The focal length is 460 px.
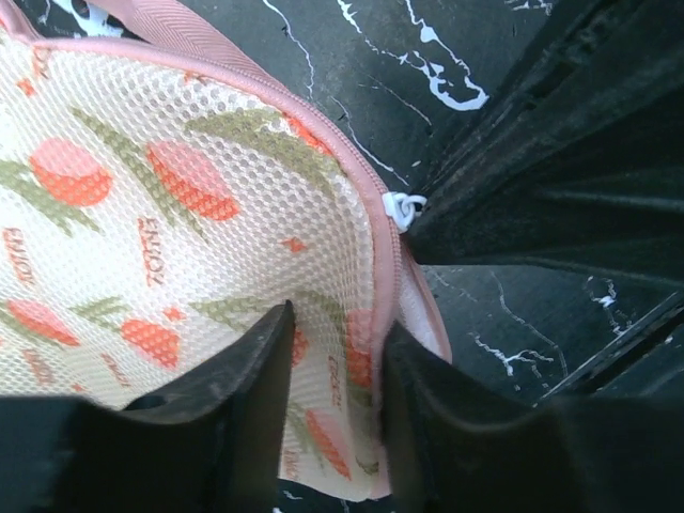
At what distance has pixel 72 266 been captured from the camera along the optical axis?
0.515 feet

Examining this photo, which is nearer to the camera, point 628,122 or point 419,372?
point 628,122

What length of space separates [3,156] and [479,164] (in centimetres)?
15.2

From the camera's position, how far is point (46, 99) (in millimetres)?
137

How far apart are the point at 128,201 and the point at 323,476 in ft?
0.364

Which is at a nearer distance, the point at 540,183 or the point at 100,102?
the point at 540,183

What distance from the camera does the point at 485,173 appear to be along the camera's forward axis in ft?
0.290

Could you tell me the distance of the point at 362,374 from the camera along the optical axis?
12.4cm

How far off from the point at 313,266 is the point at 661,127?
83mm

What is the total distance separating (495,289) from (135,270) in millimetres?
162

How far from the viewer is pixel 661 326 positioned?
23.4 cm

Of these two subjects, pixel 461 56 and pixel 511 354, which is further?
pixel 511 354

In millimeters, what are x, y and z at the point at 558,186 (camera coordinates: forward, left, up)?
(86, -40, 13)

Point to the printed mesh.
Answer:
(107, 203)

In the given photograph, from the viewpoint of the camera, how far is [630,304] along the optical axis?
23.1 centimetres

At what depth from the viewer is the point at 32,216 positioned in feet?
0.508

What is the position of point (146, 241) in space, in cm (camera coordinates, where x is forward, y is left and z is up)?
(14.8, 6.3, 0.5)

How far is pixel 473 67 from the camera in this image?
21.1cm
